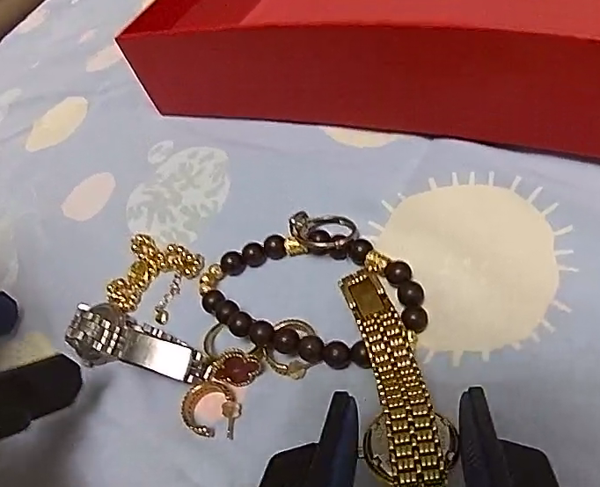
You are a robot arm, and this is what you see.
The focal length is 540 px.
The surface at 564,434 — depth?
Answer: 4.7 in.
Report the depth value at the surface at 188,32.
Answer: 8.0 in.
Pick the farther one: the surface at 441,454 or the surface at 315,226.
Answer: The surface at 315,226.
